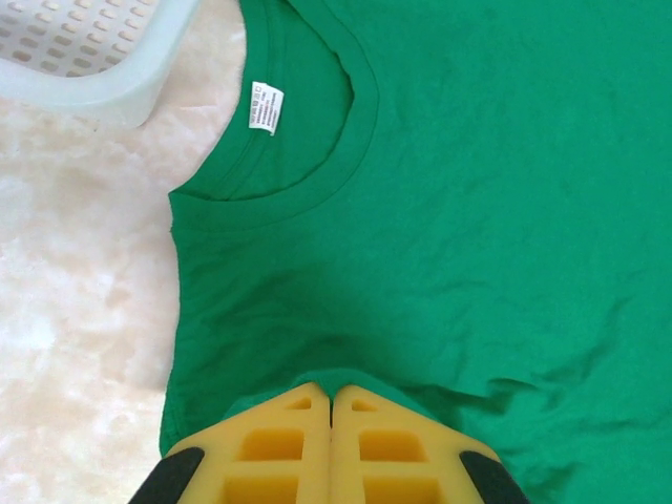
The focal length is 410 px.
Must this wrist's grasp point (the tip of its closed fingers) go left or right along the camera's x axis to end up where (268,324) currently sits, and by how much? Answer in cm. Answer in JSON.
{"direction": "left", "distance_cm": 3.7}

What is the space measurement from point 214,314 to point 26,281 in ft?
0.344

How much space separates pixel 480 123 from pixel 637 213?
0.468 ft

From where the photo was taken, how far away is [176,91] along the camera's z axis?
265 millimetres

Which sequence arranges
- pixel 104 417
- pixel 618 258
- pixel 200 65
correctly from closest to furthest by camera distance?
pixel 104 417
pixel 200 65
pixel 618 258

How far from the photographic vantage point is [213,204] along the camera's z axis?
0.807 feet

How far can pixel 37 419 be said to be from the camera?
21.7 cm

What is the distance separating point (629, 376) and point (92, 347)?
0.349 meters

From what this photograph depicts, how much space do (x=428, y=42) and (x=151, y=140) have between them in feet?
0.695

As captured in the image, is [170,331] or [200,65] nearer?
[170,331]

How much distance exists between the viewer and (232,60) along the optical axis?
0.908ft

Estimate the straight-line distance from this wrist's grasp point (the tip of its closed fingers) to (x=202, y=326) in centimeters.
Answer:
16.2

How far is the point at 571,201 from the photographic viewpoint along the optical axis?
306mm

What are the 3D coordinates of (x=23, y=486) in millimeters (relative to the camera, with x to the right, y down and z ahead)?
(-157, 119, 211)

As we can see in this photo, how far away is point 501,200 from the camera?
0.968 feet

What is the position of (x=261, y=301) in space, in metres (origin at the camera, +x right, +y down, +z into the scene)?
(-0.040, 0.028, 0.248)

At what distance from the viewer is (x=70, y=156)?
245mm

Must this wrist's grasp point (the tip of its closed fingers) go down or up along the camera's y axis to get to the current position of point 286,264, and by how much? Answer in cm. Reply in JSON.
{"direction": "up", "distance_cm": 2.9}

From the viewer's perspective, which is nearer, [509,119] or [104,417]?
[104,417]

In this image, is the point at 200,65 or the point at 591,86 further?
the point at 591,86

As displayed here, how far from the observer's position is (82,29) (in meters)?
0.255

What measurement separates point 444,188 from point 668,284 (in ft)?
0.616

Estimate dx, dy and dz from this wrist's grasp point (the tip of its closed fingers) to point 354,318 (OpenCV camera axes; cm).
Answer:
(1.5, 0.5, 16.4)

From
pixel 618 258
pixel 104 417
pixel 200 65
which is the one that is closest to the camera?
pixel 104 417

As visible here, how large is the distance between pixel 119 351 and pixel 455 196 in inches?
9.22

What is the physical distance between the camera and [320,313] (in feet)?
0.833

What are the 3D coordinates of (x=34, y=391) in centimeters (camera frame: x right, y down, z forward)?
(-15.8, 7.3, 21.9)
